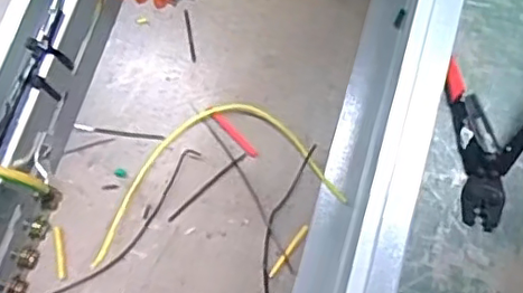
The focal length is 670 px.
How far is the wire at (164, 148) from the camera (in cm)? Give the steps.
Opposite edges: (90, 265), (343, 196)
Real size ≈ 25.6 cm
Apparent size = √((343 - 90)² + (265 - 196)²) = 262 px
Depth = focal length · real size / apparent size = 670 · 25.6 / 262 = 65.5 cm
